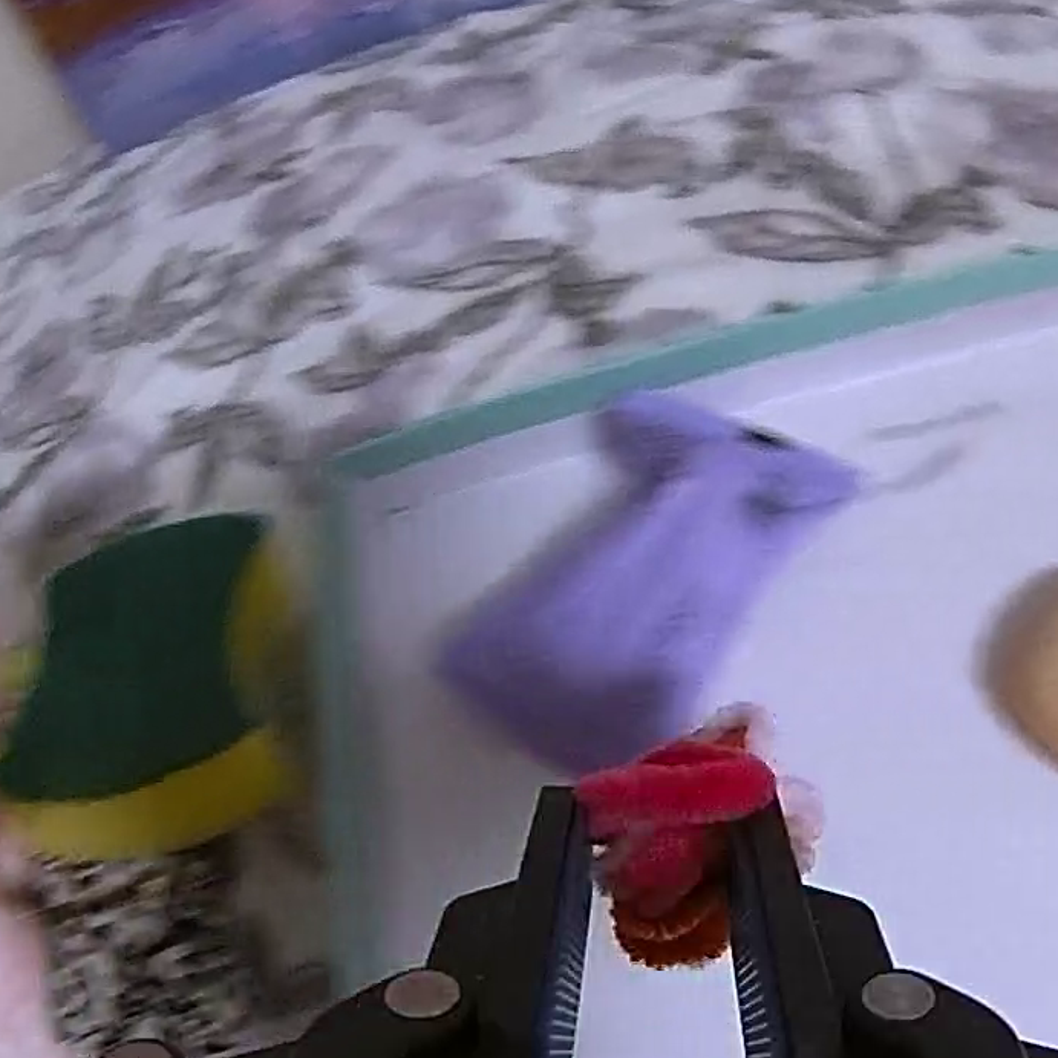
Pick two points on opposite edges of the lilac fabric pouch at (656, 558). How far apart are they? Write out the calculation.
True size ≈ 9.2 cm
Edges: (526, 748), (746, 427)
Size in the image = √((746 - 526)² + (748 - 427)²) = 389 px
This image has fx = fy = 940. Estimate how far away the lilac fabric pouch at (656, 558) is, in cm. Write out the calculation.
Depth = focal length × true size / size in the image = 940 × 9.2 / 389 = 22.2 cm
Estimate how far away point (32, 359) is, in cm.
37.1
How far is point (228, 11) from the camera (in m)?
0.38
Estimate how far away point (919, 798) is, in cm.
20.1
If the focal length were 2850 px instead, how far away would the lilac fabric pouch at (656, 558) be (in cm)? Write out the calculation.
Depth = focal length × true size / size in the image = 2850 × 9.2 / 389 = 67.4 cm
